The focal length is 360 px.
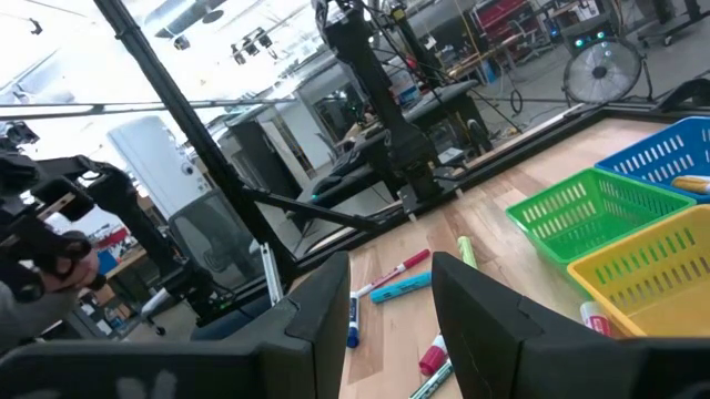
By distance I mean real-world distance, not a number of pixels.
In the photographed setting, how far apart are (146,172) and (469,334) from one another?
3.962m

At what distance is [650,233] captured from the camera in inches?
10.85

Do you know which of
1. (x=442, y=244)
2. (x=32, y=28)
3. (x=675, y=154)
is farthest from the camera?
(x=32, y=28)

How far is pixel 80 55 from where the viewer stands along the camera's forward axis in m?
3.352

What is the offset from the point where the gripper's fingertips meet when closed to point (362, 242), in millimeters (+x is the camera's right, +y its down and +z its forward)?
(1, 67, 673)

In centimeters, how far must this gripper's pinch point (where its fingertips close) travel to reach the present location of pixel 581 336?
5.8

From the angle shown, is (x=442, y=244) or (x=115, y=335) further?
(x=115, y=335)

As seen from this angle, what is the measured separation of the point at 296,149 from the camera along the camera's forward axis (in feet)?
14.619

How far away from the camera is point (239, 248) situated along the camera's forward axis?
2.429 meters

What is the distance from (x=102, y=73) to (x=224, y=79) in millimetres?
1160

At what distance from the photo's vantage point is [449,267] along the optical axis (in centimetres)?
9.2

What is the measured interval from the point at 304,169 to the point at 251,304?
3714 mm

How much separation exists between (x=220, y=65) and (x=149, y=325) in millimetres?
2846

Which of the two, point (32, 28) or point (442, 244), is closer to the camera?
point (442, 244)

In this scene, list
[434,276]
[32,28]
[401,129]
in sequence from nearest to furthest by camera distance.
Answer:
[434,276]
[401,129]
[32,28]

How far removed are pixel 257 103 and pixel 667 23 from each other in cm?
442.7

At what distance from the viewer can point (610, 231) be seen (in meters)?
0.399

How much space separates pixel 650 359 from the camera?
3.6cm

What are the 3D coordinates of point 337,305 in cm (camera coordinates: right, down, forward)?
(-0.4, 2.2, 7.9)

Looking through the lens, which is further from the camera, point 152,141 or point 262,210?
point 152,141

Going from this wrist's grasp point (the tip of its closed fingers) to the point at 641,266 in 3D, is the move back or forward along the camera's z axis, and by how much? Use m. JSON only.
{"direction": "forward", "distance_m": 0.172}

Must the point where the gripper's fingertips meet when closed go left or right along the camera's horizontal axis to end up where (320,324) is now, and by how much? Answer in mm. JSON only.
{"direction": "left", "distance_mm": 17}

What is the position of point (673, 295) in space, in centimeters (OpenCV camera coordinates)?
(24.8, 7.3, 28.0)

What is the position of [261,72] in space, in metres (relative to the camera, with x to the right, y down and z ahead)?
(-1.099, -1.500, 4.152)

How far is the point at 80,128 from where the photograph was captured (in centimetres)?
361.0

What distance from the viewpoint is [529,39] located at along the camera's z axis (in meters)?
4.167

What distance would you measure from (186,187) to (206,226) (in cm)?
153.5
